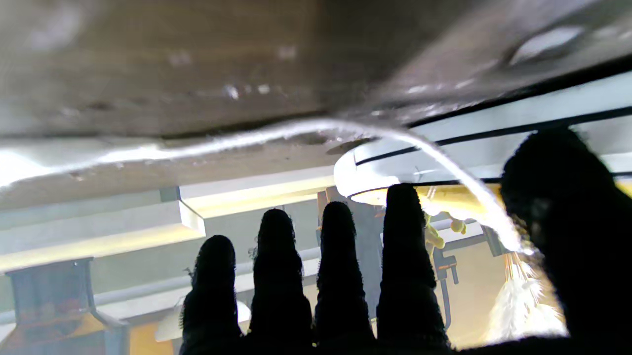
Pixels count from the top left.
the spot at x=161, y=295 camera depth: 42 cm.
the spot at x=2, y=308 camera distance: 36 cm.
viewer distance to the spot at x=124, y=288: 41 cm.
